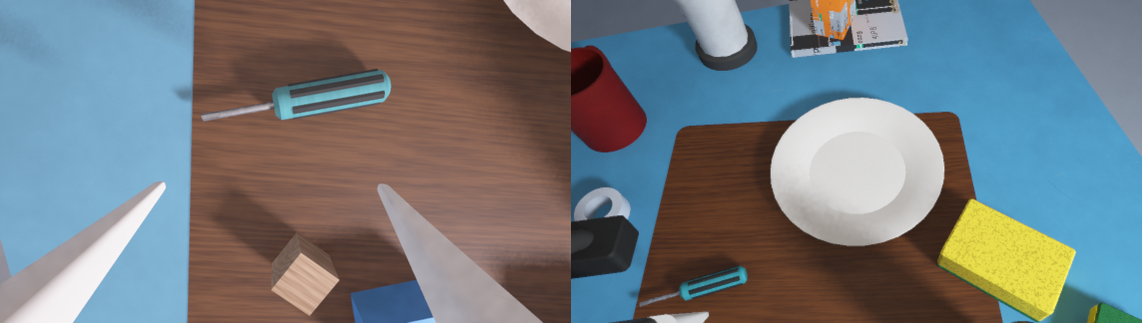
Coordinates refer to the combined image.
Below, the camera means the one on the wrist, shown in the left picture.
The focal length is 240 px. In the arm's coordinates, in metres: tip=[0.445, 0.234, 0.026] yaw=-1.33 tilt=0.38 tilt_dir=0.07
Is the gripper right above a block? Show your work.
Block: pixel (303, 274)
Where the gripper would land: (272, 166)
Offset right in the picture: about 0.018 m
Offset up in the picture: about -0.059 m
Picture right, in the arm's axes = (cos(yaw), sin(yaw)) = (cos(-1.33), sin(-1.33)) = (0.238, -0.971)
Picture up, in the arm's axes = (-sin(yaw), cos(yaw)) = (0.971, 0.238)
Move = offset right * picture right + offset up * picture up = 0.018 * (0.238, -0.971) + (-0.059) * (0.971, 0.238) = (-0.053, -0.032) m
New position = tip + move = (0.445, 0.234) + (-0.053, -0.032) = (0.392, 0.202) m
Distance to move = sqrt((-0.053)^2 + (-0.032)^2) = 0.062 m
Lined up (within 0.02 m)? 0.062 >= 0.02, so no
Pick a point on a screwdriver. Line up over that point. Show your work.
Screwdriver: pixel (320, 96)
Where the gripper would land: (272, 166)
Offset right in the picture: about 0.027 m
Offset up in the picture: about 0.042 m
Picture right, in the arm's axes = (cos(yaw), sin(yaw)) = (cos(-1.33), sin(-1.33)) = (0.238, -0.971)
Picture up, in the arm's axes = (-sin(yaw), cos(yaw)) = (0.971, 0.238)
Move = offset right * picture right + offset up * picture up = 0.027 * (0.238, -0.971) + 0.042 * (0.971, 0.238) = (0.047, -0.016) m
New position = tip + move = (0.445, 0.234) + (0.047, -0.016) = (0.492, 0.218) m
Distance to move = sqrt(0.047^2 + (-0.016)^2) = 0.050 m
Lined up before moving (within 0.02 m)? 0.050 >= 0.02, so no
